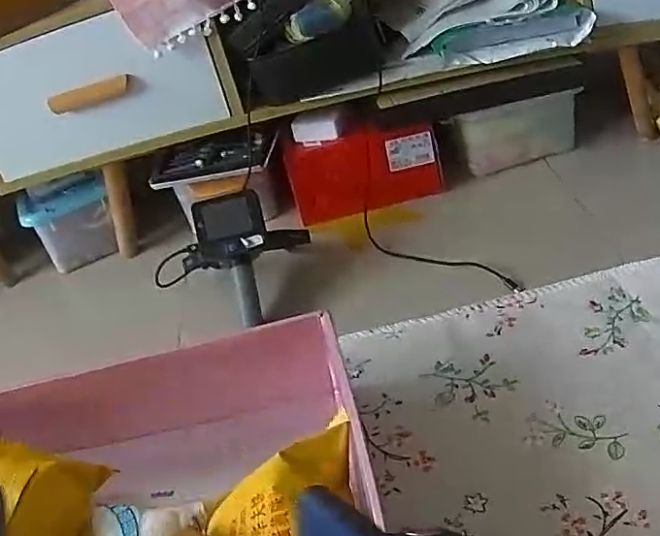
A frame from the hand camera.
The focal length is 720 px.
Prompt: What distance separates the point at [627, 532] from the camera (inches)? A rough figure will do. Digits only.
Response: 9

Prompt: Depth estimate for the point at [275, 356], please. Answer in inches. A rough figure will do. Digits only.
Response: 12

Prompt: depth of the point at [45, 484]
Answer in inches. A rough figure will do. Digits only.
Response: 10

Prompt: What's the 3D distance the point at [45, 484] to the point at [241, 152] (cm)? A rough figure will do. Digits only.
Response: 81

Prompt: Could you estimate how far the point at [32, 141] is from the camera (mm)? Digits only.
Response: 964

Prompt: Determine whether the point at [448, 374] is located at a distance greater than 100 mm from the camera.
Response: yes

